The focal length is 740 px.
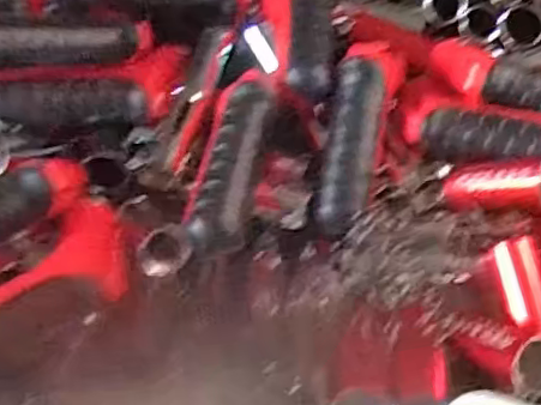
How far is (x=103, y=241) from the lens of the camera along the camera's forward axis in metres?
0.420

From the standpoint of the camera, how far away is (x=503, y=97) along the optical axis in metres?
0.445

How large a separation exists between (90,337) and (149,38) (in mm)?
206

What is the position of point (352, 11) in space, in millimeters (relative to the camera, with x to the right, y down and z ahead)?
(61, -143, 546)

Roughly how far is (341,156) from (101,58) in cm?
16.7

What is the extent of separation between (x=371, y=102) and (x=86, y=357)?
0.223 metres

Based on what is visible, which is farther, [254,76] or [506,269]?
[254,76]

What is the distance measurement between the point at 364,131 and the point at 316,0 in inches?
3.81

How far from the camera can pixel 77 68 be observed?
1.546 feet

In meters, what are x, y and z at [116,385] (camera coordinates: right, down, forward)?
(-0.085, 0.101, 0.410)

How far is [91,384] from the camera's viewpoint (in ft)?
1.349

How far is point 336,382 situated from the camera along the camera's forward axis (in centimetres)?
39.5

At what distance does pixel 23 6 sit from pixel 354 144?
287 millimetres

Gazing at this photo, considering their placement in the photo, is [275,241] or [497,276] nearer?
[497,276]

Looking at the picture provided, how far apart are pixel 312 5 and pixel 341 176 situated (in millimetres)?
120

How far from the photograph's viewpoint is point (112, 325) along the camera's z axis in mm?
423

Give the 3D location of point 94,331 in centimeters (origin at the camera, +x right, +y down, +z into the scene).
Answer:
(-9.9, 7.2, 41.8)

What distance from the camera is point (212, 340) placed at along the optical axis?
1.380ft

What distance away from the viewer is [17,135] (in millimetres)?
493

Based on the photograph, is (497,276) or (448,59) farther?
(448,59)

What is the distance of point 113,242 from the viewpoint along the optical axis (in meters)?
0.419
